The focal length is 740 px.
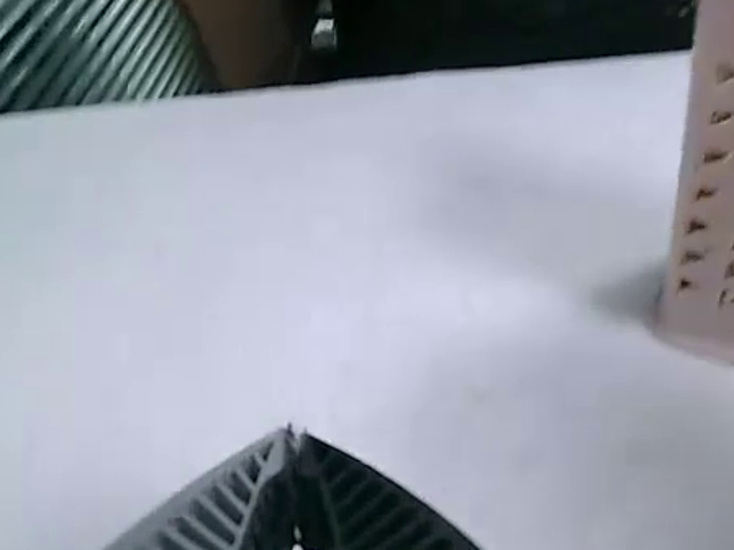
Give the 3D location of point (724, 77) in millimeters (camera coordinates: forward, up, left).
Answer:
(213, 55, -99)

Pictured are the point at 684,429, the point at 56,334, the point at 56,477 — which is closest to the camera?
the point at 684,429

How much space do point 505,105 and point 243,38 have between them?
93.6 centimetres

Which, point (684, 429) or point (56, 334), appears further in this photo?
point (56, 334)

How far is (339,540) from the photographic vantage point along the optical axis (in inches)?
4.06

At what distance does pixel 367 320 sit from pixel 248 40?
3.492 ft

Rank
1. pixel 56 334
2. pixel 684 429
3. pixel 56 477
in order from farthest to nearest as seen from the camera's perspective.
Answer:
pixel 56 334, pixel 56 477, pixel 684 429

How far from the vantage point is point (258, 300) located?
14.50 inches

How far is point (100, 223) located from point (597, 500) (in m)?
0.32

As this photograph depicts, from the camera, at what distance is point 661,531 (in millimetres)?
254

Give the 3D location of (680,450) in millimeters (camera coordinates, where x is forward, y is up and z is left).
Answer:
(274, -65, -115)

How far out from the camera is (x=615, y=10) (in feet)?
2.36

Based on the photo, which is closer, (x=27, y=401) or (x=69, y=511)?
(x=69, y=511)

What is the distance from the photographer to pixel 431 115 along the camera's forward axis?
0.45m

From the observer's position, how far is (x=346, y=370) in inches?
12.88

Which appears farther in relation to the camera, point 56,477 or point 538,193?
point 538,193

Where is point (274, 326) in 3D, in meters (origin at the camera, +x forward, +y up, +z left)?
(0.354, -0.025, 0.045)

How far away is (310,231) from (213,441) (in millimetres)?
132

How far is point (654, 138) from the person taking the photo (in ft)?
1.31

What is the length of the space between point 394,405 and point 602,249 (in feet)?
0.41

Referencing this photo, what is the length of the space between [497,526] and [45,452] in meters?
0.20

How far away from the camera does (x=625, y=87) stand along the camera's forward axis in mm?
434

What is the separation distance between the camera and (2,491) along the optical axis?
314mm
